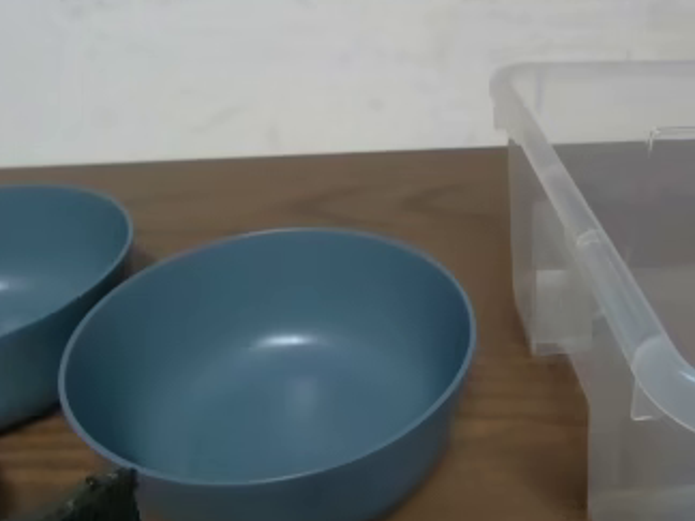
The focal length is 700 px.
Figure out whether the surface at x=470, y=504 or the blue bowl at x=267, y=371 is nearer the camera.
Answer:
Looks like the surface at x=470, y=504.
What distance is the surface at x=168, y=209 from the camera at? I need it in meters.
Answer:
0.538 metres from the camera.
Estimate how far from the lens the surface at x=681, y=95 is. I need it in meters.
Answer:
Somewhere near 0.353 metres.
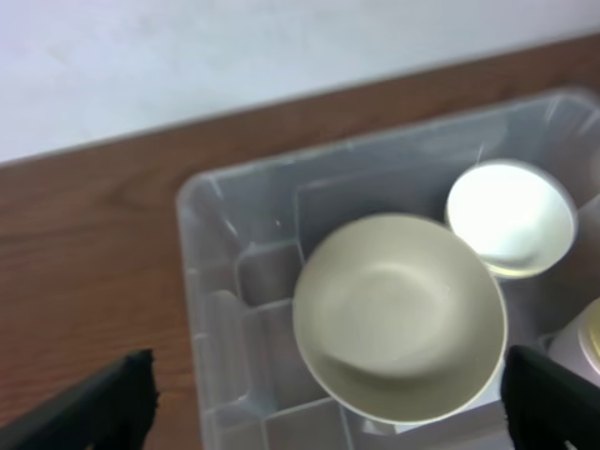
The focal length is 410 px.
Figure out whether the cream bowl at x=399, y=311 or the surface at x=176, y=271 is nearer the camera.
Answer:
Looks like the cream bowl at x=399, y=311.
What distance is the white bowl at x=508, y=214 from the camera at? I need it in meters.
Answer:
0.391 metres from the camera.
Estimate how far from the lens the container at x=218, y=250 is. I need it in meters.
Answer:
Somewhere near 0.384 metres.
